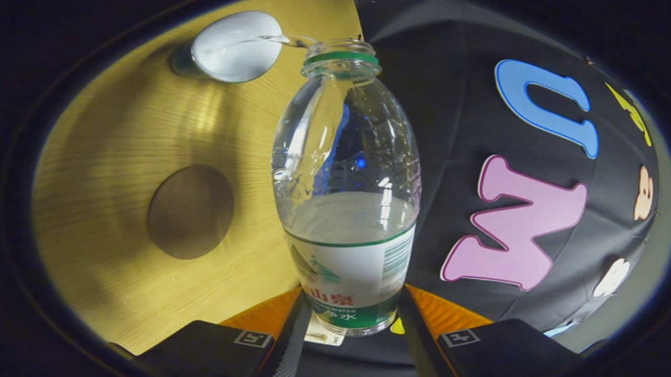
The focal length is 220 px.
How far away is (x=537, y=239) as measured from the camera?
337mm

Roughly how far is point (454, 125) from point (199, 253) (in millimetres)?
546

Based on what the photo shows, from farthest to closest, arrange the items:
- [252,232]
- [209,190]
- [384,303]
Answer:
[252,232] → [209,190] → [384,303]

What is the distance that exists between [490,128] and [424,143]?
0.17 meters

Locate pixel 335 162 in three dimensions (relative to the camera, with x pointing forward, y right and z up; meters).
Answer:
(0.075, 0.000, 0.010)

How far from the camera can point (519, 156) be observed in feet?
1.20

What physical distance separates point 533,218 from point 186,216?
623 mm

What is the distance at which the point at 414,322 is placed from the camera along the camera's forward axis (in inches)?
3.17

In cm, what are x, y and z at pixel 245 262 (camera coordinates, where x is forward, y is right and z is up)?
(29.6, -14.1, -12.4)

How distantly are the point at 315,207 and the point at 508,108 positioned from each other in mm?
568

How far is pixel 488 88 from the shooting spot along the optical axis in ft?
1.24

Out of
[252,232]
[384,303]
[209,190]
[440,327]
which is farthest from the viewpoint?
[252,232]

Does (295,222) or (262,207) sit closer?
(295,222)

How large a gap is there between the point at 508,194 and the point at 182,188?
0.56 m

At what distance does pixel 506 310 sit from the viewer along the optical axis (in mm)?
387

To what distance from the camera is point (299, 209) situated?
0.264ft

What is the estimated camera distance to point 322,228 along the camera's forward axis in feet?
0.26

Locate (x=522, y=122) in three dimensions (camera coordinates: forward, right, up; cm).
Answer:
(36.6, 45.0, 20.4)

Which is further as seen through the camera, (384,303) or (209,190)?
(209,190)

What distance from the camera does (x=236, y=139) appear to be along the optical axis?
0.24m

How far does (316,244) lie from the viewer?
0.08 meters

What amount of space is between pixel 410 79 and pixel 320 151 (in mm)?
544

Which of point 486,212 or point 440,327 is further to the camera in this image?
point 486,212
